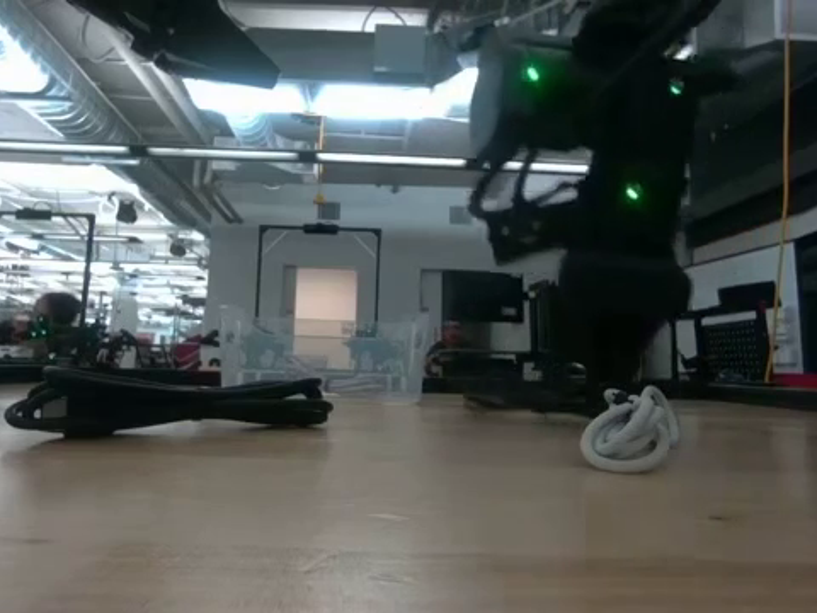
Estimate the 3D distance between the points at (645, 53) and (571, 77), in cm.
8.3
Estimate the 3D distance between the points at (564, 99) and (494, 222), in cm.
7.7
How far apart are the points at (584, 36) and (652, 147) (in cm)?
7.6
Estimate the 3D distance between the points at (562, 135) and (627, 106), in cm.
4.1
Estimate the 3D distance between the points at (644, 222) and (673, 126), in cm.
5.4
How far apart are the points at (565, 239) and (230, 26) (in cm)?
26.2
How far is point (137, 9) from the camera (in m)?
0.302
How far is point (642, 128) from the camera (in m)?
0.314
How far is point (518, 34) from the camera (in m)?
0.323
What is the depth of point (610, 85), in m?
0.326
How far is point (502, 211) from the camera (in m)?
0.335
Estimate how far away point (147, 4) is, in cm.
30.3
